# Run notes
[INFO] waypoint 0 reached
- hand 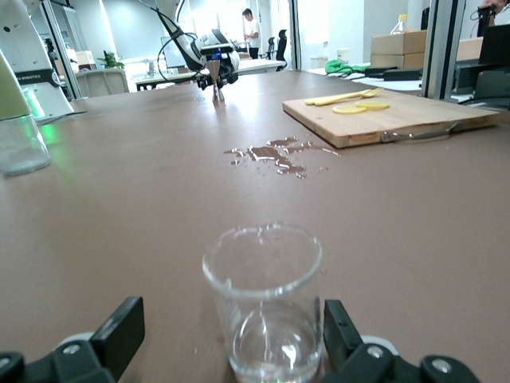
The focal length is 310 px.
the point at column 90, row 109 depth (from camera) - 1112 mm
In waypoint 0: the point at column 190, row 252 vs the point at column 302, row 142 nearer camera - The point at column 190, row 252
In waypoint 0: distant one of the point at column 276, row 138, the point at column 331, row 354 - The point at column 276, row 138
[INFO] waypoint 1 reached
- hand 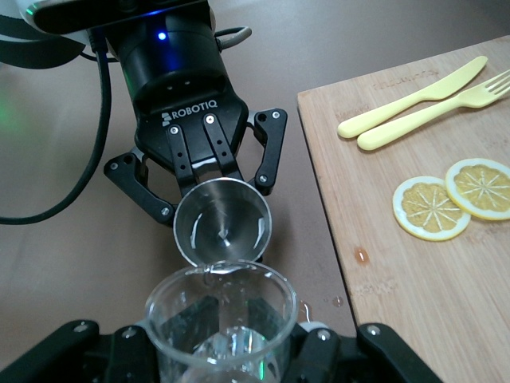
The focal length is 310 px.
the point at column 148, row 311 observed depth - 115 mm
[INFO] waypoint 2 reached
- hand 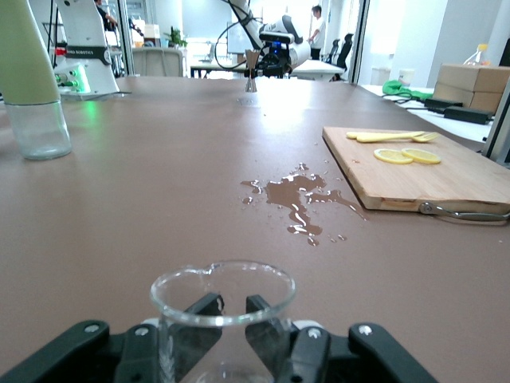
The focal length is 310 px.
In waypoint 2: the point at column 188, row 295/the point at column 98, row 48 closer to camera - The point at column 188, row 295
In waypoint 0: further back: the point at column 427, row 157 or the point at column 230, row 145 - The point at column 230, row 145
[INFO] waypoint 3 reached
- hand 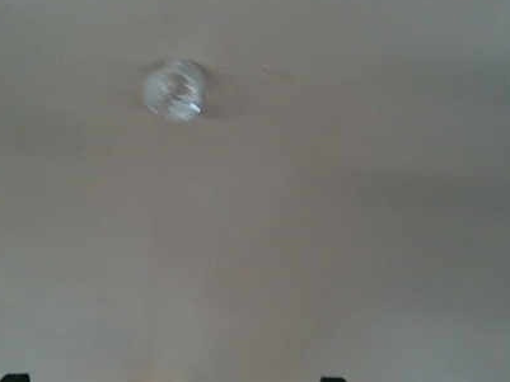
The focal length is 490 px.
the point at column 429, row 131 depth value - 517 mm
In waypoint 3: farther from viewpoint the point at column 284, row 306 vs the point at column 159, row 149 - The point at column 284, row 306
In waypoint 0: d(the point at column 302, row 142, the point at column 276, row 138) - 52 mm
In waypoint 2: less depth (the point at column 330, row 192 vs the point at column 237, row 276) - The point at column 237, row 276
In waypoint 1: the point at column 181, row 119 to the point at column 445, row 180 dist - 222 mm
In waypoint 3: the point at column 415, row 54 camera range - 485 mm
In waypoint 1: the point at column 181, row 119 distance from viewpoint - 217 mm
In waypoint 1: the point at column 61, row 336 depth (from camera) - 98 mm
